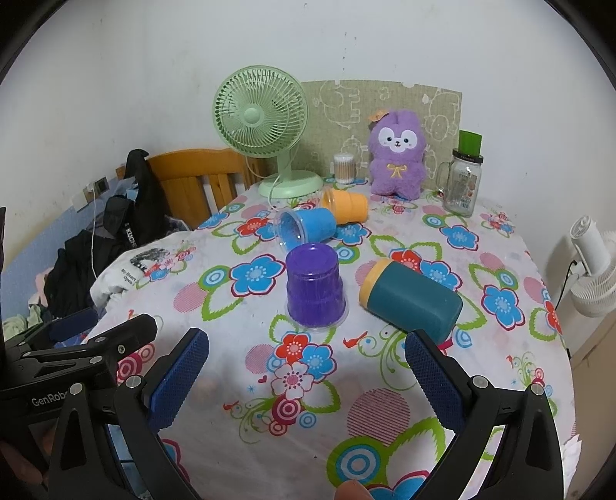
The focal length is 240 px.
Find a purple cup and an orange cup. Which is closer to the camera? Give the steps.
Purple cup: at (315, 294), depth ≈ 23.5 cm
Orange cup: at (349, 207), depth ≈ 39.7 cm
Depths: 23.5 < 39.7
Answer: purple cup
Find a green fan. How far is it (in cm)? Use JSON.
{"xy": [260, 112], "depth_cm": 39.8}
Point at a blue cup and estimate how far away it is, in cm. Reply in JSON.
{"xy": [315, 221], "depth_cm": 35.0}
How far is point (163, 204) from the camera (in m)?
0.913
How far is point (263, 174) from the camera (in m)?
0.702
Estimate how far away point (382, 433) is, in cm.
16.2
